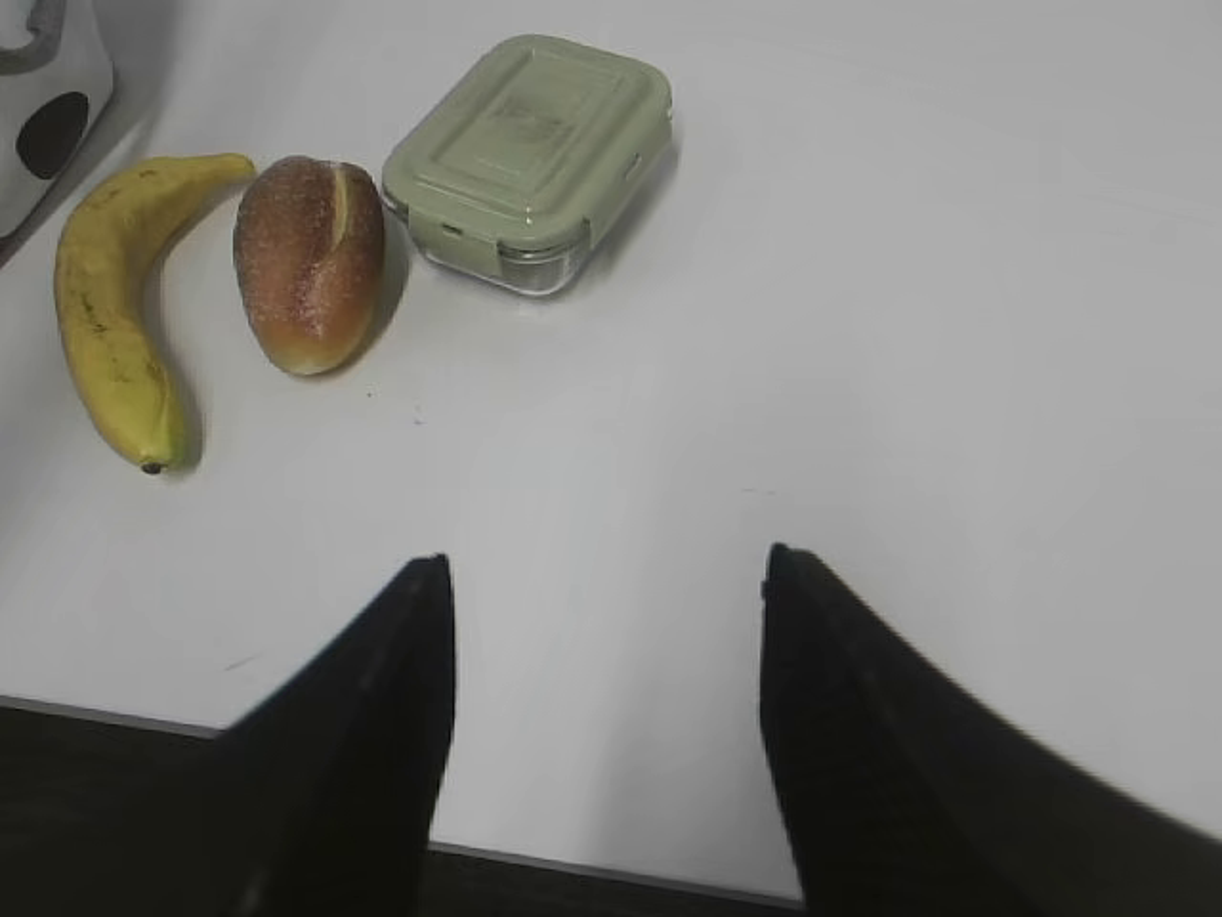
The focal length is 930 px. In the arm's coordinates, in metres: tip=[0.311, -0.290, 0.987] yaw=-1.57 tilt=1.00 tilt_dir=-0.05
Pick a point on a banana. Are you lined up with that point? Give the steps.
Banana: at (105, 308)
Spot straight below the gripper: (542, 876)
Offset right in the picture ~ -0.195 m
Offset up in the picture ~ 0.224 m
Picture right, in the arm's axes = (cos(yaw), sin(yaw)) = (cos(-1.57), sin(-1.57)) = (0.001, -1.000)
Picture up, in the arm's axes = (-sin(yaw), cos(yaw)) = (1.000, 0.001)
Move = offset right * picture right + offset up * picture up = -0.195 * (0.001, -1.000) + 0.224 * (1.000, 0.001) = (0.224, 0.195) m
Target = tip + move = (0.311, -0.290) + (0.224, 0.195) = (0.535, -0.095) m
Distance to move = sqrt(0.224**2 + 0.195**2) = 0.297 m
Lined up (within 0.02 m)? 0.297 >= 0.02, so no
